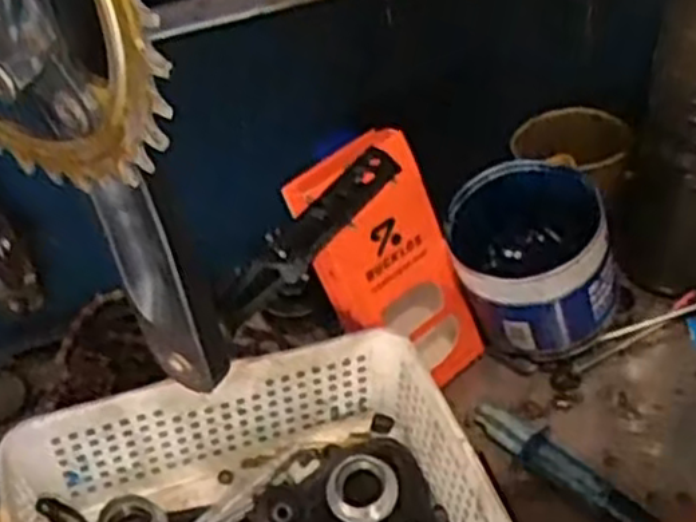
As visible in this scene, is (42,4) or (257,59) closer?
(42,4)

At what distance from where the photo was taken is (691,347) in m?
0.644

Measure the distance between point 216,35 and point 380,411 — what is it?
0.868ft

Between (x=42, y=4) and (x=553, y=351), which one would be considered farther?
(x=553, y=351)

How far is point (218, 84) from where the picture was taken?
0.553m

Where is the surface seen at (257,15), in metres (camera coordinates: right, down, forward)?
(-0.051, -0.139, 0.532)

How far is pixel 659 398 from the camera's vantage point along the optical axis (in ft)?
2.043

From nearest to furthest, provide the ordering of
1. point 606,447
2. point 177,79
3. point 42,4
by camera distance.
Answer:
point 42,4
point 177,79
point 606,447

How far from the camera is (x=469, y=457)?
1.705ft

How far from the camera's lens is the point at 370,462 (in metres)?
0.584

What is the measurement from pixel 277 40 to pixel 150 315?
0.245 metres

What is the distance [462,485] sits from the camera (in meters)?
0.528

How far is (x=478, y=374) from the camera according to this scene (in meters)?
0.656

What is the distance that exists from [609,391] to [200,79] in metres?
0.339

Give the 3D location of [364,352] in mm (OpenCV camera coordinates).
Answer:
(11, 58, 591)

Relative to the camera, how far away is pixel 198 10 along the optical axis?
521 millimetres

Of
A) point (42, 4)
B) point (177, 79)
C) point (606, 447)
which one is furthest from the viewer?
point (606, 447)

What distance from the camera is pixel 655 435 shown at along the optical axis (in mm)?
603

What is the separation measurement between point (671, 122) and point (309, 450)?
1.010ft

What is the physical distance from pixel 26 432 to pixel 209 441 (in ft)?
0.368

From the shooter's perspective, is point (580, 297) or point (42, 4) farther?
point (580, 297)

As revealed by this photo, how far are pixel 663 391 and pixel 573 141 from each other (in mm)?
187

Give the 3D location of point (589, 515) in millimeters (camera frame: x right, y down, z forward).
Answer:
(151, 160, 579)
